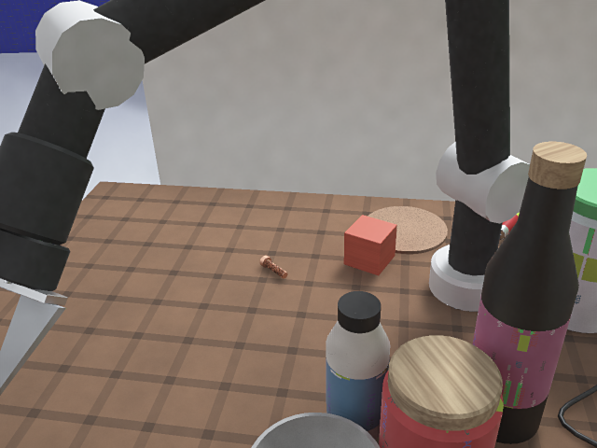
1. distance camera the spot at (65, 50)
36.7cm
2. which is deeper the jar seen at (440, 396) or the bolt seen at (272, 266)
the bolt
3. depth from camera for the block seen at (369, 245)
61.8cm
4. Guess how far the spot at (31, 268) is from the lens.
36.4cm
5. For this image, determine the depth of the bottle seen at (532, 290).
37.6cm
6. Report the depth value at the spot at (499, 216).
52.4cm
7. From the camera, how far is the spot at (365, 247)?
62.3cm
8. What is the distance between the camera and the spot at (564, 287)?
37.7cm
